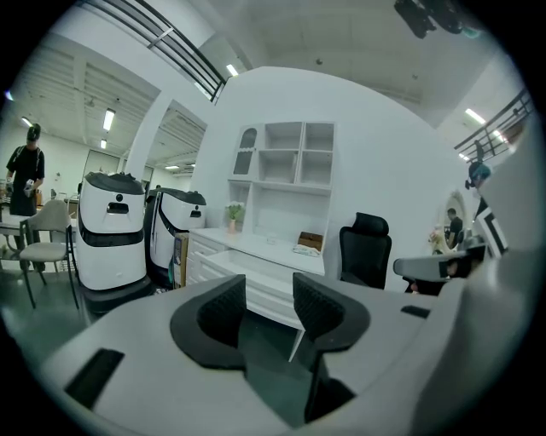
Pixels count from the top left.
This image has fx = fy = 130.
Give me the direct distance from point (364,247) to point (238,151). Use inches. 57.9 inches
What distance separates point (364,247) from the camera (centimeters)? 90.4 centimeters
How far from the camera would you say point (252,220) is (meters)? 1.278 meters
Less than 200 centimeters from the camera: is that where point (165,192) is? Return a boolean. true
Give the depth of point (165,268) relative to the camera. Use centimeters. 102.6 centimeters
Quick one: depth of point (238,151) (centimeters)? 121.1 centimeters
